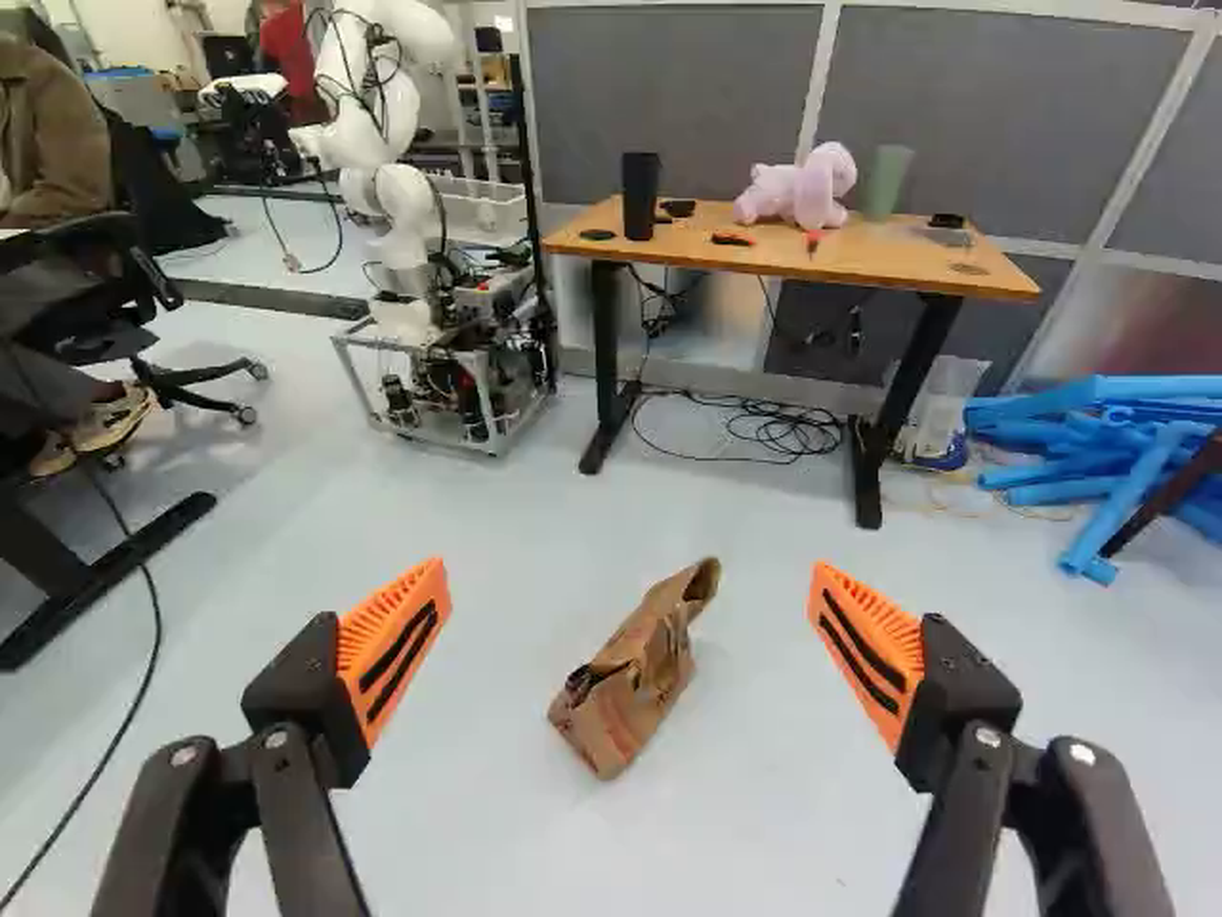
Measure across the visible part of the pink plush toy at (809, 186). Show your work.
Real size ~ 26.0 cm
Edge pixels: (747, 186), (854, 186)
Apparent size = 854 - 747 = 107 px
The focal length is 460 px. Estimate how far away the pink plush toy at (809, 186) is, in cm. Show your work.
Distance from the camera = focal length * real size / apparent size = 460 * 26.0 / 107 = 111.8 cm
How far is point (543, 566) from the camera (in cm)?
122.3
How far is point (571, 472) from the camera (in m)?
1.496
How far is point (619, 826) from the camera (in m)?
0.804
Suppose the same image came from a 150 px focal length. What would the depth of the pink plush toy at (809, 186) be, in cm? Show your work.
Distance from the camera = focal length * real size / apparent size = 150 * 26.0 / 107 = 36.4 cm
